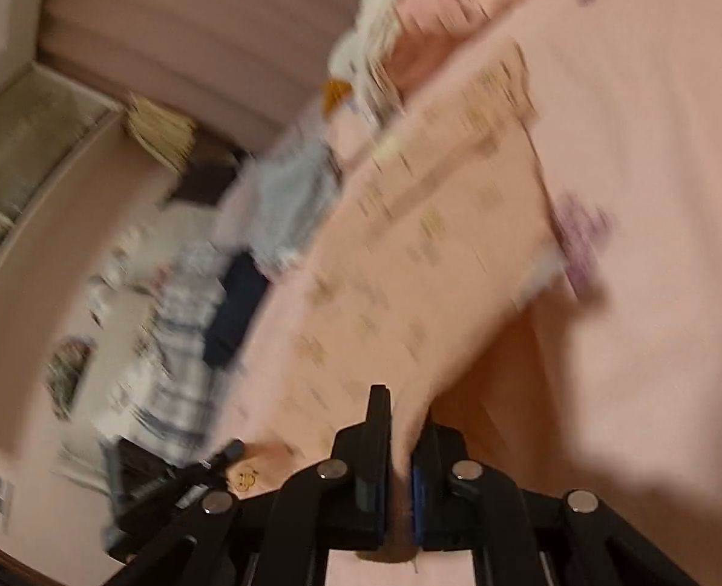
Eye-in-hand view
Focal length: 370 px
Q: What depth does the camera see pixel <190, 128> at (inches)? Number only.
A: 56.1
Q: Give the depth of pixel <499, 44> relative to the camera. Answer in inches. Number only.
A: 12.9
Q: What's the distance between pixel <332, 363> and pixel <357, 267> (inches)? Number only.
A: 4.3
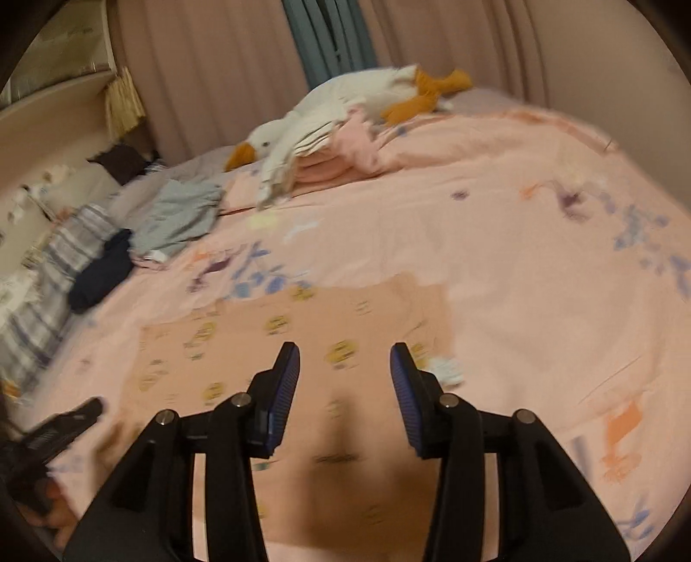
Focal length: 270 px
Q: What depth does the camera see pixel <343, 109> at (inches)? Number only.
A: 18.4
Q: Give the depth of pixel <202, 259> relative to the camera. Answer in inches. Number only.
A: 18.1
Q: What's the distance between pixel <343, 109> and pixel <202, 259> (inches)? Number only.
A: 16.5
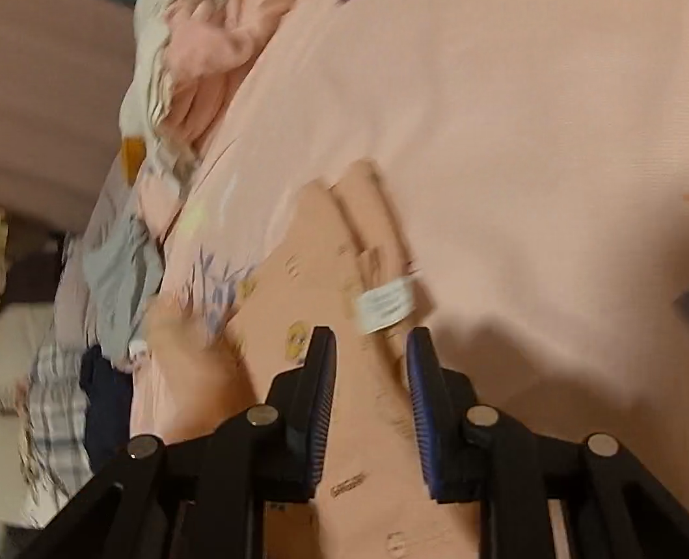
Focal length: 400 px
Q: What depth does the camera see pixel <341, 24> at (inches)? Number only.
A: 11.3
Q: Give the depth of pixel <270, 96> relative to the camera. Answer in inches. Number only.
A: 14.8
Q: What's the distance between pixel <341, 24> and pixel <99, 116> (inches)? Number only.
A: 52.1
